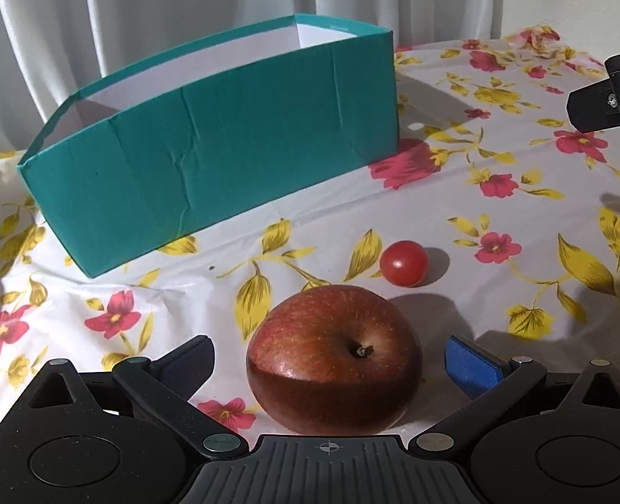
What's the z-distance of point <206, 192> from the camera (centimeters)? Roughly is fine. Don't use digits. twenty-five centimetres
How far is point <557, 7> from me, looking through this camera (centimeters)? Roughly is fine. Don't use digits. forty-two centimetres
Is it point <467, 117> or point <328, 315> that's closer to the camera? point <328, 315>
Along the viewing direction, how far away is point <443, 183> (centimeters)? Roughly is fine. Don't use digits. twenty-six centimetres
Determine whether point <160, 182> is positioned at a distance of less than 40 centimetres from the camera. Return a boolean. true
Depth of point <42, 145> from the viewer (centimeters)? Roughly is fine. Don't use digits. twenty-three centimetres
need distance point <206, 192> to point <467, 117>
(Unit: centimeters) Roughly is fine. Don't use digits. twenty-eight centimetres
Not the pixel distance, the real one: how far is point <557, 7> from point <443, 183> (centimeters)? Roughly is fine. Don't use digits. fifty-four centimetres
